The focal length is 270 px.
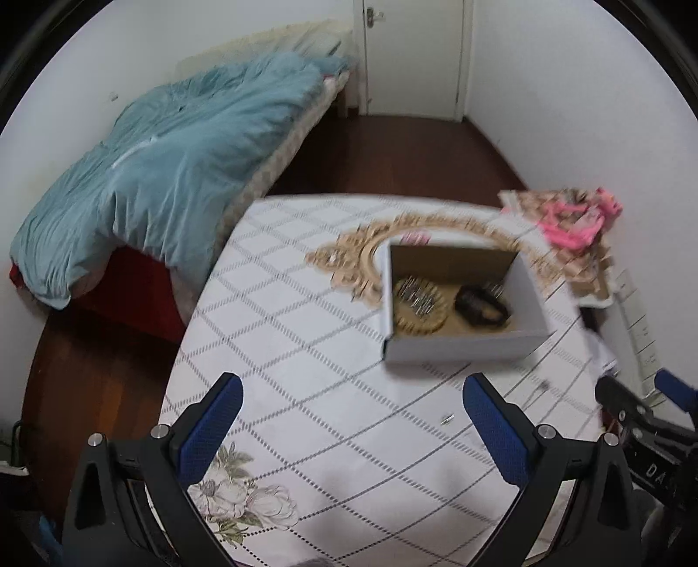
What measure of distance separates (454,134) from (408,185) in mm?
1013

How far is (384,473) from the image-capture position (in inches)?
8.71

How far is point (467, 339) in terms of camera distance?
0.745 ft

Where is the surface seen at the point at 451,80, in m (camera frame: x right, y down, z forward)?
(0.849, -1.842, 1.603)

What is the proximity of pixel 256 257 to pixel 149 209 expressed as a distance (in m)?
0.196

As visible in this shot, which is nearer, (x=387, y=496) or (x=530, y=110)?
(x=387, y=496)

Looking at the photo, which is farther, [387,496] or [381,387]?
[381,387]

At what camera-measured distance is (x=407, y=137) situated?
1.658m

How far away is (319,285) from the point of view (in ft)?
1.170

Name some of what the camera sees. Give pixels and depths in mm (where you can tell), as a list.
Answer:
- open white cardboard box (462, 344): 237 mm
- black band (482, 305)
- wooden bead bracelet (420, 314)
- teal duvet (166, 161): 330 mm
- wall (566, 108)

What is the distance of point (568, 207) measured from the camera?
70.5cm

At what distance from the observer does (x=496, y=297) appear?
1.009ft

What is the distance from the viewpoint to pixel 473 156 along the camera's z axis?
59.09 inches

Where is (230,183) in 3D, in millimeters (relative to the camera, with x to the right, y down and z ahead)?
(-223, -208, 429)

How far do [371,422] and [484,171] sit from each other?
165.4 centimetres

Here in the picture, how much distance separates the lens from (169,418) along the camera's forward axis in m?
0.249

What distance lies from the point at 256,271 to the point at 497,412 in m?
0.361

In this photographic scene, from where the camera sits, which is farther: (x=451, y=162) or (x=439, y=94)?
(x=439, y=94)
